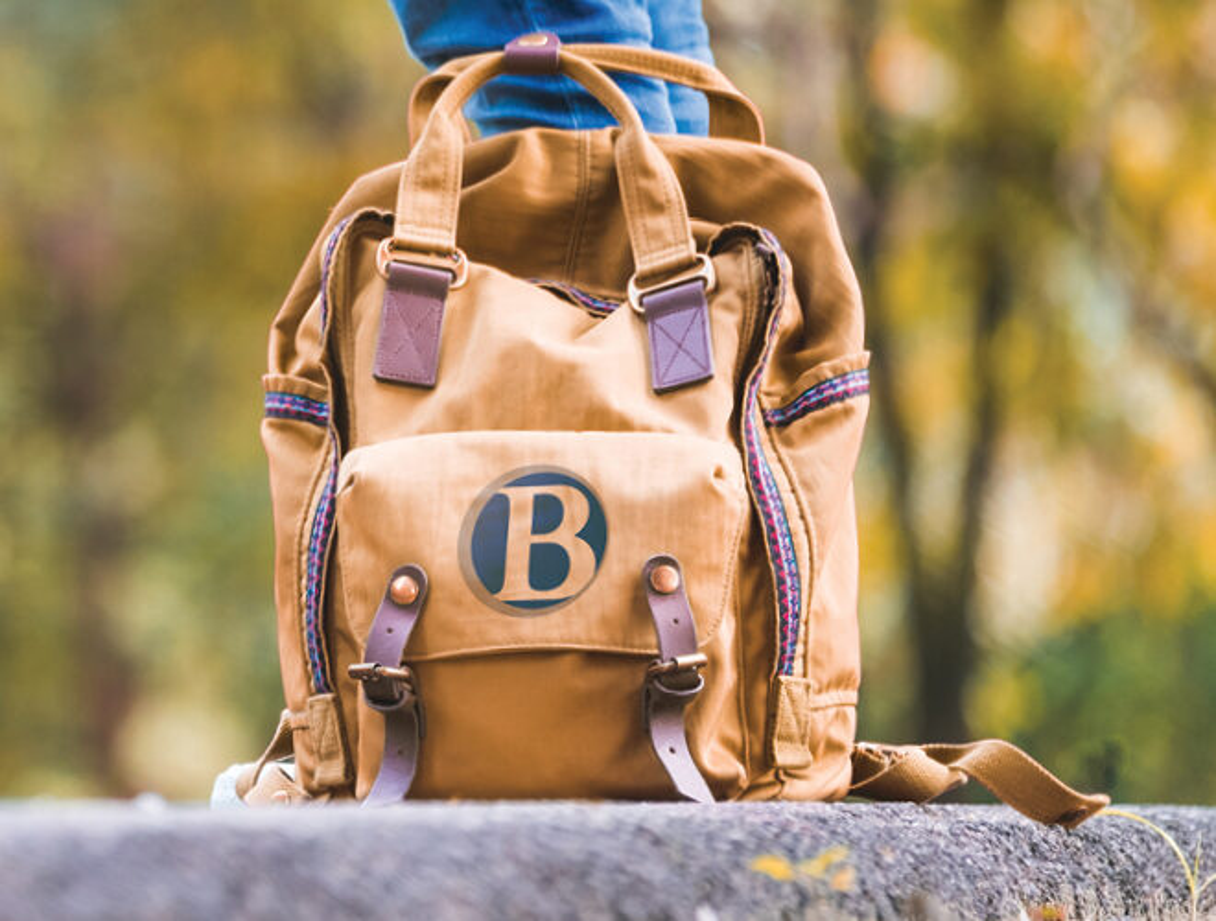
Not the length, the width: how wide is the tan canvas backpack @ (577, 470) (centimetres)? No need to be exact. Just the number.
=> 32
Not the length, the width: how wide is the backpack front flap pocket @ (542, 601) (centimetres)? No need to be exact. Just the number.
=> 21
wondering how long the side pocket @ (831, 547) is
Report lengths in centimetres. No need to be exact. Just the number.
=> 23
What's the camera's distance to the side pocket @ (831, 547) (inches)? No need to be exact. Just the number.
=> 46
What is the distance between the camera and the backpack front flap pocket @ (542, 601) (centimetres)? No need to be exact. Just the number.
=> 107
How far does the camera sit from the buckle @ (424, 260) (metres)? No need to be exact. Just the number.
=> 1.17
